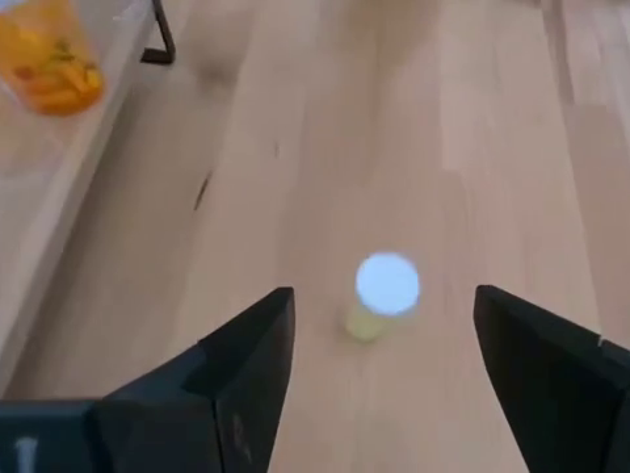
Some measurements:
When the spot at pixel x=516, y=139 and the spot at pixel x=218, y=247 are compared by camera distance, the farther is the spot at pixel x=516, y=139.
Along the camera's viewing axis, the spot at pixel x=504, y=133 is 289mm out.
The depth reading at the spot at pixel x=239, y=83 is 293mm.
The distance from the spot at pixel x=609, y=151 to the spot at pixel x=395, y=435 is 251mm.
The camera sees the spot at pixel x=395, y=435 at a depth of 202mm.
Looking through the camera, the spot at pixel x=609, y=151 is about 288mm away.
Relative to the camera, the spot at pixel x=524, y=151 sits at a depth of 282mm.
